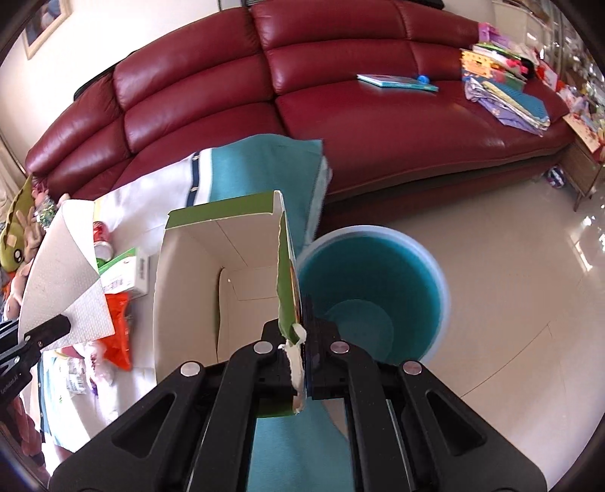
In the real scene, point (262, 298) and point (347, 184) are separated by 17 in, point to point.
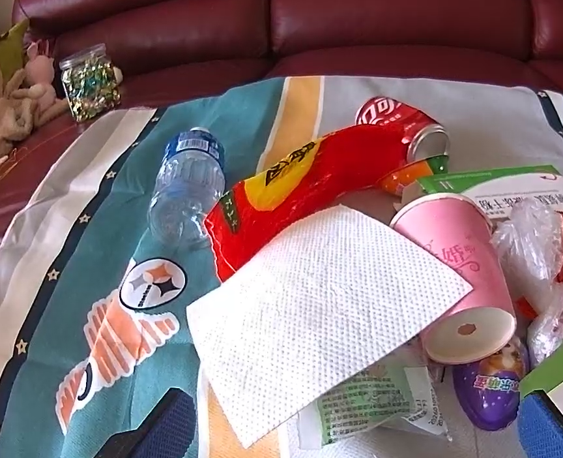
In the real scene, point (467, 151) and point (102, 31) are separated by 45 in, point to point.
